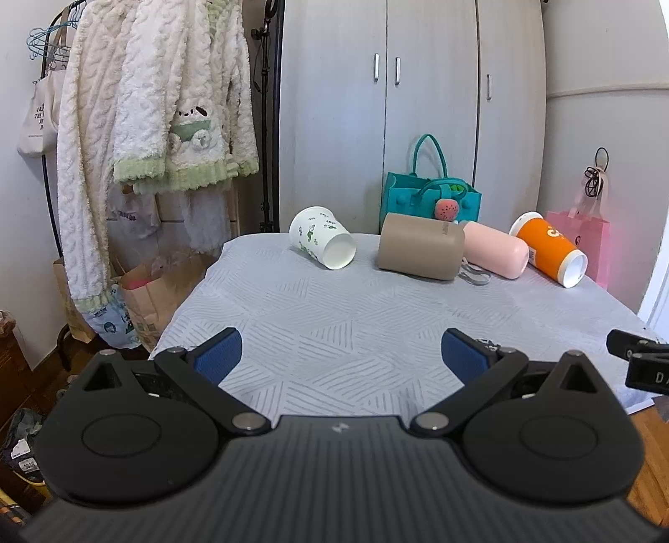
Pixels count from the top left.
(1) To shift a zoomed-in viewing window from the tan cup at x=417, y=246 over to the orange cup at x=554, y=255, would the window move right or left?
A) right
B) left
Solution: A)
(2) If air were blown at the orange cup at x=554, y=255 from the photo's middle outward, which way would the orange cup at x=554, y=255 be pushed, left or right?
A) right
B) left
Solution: A)
